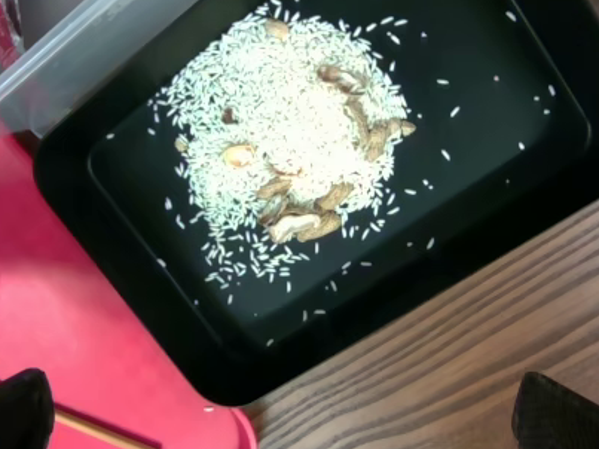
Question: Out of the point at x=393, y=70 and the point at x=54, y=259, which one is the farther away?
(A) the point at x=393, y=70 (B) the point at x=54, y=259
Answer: (B) the point at x=54, y=259

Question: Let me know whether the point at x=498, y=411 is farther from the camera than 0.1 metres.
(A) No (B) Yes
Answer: (B) Yes

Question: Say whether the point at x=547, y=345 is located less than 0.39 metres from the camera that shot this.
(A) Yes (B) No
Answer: (A) Yes

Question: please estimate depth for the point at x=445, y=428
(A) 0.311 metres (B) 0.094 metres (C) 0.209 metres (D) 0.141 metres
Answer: (A) 0.311 metres

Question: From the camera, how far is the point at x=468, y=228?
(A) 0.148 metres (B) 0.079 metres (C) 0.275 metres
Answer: (C) 0.275 metres

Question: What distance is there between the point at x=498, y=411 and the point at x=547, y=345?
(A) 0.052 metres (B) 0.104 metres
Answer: (A) 0.052 metres

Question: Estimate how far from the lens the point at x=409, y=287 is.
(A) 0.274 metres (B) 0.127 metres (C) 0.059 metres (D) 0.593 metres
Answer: (A) 0.274 metres

